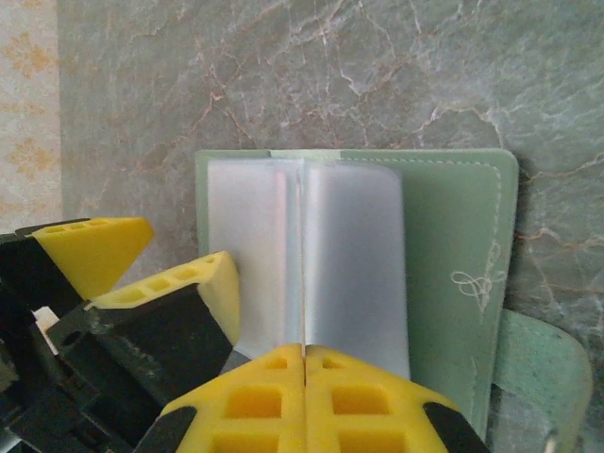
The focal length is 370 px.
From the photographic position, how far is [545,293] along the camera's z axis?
0.296ft

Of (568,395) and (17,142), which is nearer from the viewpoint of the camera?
(568,395)

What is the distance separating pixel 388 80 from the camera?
0.391ft

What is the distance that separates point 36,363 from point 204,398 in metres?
0.116

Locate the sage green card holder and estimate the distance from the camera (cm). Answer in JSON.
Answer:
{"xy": [453, 245], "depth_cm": 10.4}

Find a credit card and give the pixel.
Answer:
[302,265]

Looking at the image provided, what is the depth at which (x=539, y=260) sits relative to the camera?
91 mm

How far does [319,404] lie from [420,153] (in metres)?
0.078

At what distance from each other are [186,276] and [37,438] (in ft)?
0.238

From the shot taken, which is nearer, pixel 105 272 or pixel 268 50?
pixel 268 50

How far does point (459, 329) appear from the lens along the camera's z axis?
105 millimetres

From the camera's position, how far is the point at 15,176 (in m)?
0.527

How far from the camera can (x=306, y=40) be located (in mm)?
146

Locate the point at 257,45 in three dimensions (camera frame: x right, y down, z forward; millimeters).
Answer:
(-22, -82, 170)

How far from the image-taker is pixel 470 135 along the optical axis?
0.101 metres

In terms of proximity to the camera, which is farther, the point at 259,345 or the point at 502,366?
the point at 259,345

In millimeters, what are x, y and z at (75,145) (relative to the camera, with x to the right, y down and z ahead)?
(-291, -98, 462)

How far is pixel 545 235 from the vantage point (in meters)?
0.089

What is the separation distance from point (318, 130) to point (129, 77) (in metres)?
0.230
